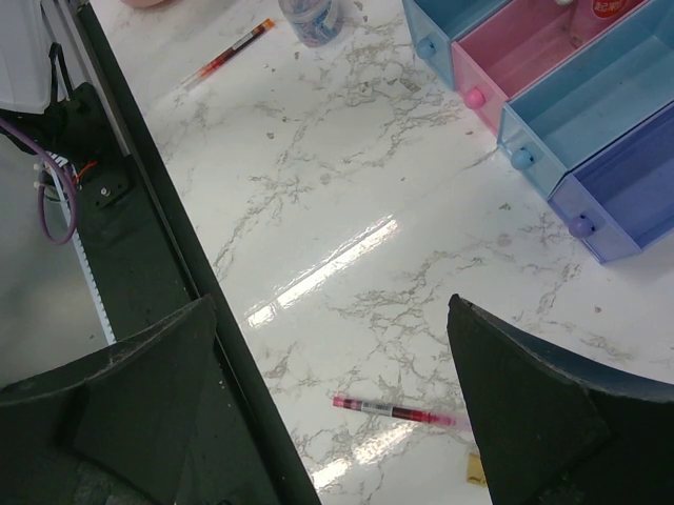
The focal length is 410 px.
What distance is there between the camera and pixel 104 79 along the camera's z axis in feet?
1.957

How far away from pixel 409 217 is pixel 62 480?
376 mm

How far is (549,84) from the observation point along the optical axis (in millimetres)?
339

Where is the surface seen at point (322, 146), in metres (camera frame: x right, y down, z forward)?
(-0.014, -0.119, 0.461)

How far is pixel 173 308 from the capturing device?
18.98 inches

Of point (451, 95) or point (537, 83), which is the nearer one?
point (537, 83)

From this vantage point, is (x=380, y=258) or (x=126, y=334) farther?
(x=126, y=334)

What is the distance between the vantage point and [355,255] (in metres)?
0.427

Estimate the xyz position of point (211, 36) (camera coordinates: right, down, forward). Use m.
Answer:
(-0.164, -0.288, 0.542)

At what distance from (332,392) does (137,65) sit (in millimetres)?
518

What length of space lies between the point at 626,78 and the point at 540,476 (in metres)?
0.418

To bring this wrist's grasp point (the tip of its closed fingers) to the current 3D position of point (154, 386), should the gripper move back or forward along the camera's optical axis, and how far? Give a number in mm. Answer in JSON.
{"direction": "back", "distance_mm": 48}

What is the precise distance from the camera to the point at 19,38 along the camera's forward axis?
36.2cm

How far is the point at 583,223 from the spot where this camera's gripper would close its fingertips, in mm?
271

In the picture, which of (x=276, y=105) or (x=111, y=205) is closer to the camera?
(x=276, y=105)

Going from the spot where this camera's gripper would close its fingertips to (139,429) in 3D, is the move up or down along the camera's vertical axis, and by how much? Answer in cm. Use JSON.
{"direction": "down", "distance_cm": 2.0}

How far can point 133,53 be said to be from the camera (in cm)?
58.3

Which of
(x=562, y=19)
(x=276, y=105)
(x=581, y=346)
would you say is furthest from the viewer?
(x=276, y=105)

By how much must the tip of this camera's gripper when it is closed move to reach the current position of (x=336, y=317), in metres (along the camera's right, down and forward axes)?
(0.003, 0.045, 0.273)

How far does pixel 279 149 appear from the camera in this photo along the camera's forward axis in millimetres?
478

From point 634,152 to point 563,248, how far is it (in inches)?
4.08

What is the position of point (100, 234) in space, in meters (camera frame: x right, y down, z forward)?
(-0.307, -0.025, 0.536)

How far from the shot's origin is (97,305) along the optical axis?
0.520 m

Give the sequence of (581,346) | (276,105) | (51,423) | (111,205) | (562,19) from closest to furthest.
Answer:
(51,423)
(581,346)
(562,19)
(276,105)
(111,205)

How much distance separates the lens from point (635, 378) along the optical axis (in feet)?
0.259

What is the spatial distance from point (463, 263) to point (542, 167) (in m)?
0.109

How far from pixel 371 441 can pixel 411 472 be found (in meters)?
0.045
